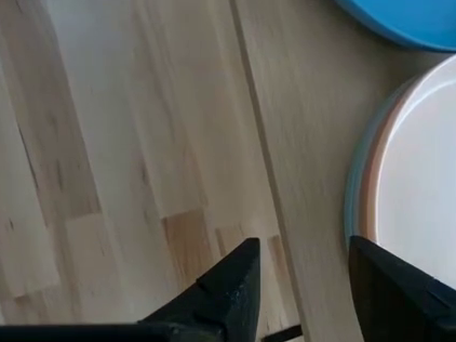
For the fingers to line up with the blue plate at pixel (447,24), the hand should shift 9.6 centimeters to the right.
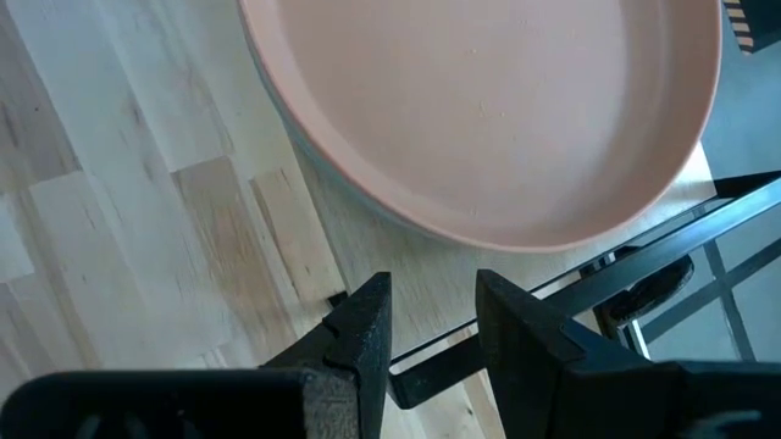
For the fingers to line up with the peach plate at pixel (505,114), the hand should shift 3.1 centimeters to the right.
